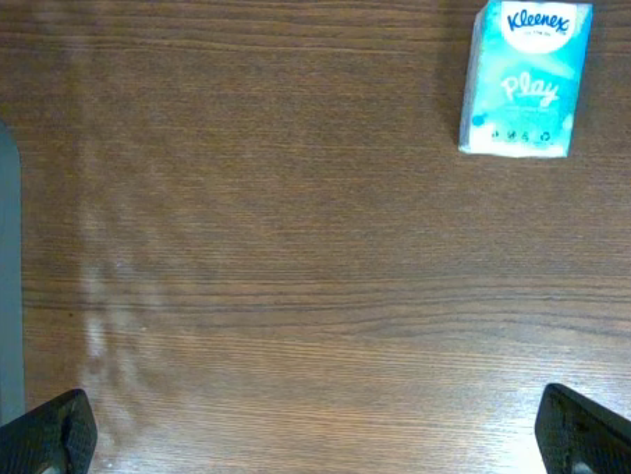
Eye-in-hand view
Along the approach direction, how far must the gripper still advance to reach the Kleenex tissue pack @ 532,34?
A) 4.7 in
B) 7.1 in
B
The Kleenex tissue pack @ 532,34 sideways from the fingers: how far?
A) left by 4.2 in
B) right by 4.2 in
B
